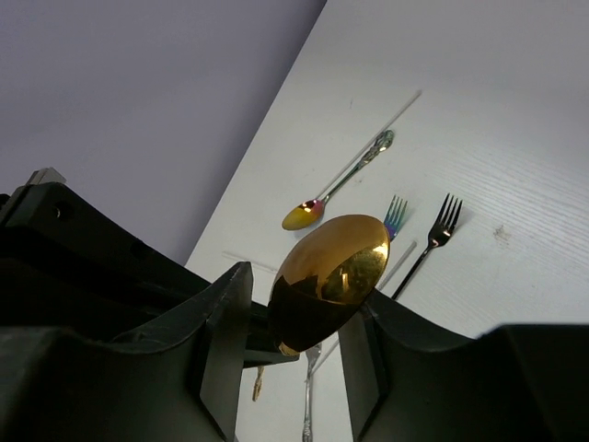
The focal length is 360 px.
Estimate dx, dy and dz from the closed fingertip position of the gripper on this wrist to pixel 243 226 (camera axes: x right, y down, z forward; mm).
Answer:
(-87, -7, 510)

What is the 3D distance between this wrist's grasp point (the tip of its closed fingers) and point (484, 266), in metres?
0.29

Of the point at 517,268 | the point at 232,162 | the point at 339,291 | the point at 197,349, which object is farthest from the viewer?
the point at 232,162

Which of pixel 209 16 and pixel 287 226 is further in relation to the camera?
pixel 209 16

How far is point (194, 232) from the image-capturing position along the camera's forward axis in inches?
30.78

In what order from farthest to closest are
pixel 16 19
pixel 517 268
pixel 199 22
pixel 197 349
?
1. pixel 199 22
2. pixel 16 19
3. pixel 517 268
4. pixel 197 349

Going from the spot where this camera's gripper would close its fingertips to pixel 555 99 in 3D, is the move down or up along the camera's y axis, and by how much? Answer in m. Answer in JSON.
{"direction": "up", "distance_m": 0.140}

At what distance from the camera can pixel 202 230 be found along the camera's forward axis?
2.587 feet

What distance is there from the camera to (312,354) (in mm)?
480

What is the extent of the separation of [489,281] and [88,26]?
625 millimetres

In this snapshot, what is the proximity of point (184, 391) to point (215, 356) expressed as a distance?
0.02 metres

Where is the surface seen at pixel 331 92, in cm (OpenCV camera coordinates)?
(6.6, -20.6, 58.7)

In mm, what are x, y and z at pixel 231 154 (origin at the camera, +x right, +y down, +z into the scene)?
(-123, -134, 746)

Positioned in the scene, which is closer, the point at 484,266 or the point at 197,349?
the point at 197,349

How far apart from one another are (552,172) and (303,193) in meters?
0.33

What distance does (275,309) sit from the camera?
4.73 inches

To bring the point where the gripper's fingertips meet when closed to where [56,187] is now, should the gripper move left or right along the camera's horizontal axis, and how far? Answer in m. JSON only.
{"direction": "left", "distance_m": 0.087}

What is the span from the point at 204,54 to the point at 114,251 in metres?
0.58

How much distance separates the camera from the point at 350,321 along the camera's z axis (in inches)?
4.02

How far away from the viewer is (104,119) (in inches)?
23.26

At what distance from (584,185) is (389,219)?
0.19 metres

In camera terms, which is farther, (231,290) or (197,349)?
(231,290)

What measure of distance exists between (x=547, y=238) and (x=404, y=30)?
1.139ft

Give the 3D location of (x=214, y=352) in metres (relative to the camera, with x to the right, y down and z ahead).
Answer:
(-0.017, 0.030, 0.081)

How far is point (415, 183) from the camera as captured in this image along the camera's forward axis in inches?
17.34

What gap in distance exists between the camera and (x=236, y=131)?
73.0 centimetres

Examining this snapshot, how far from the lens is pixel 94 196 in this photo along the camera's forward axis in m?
0.63
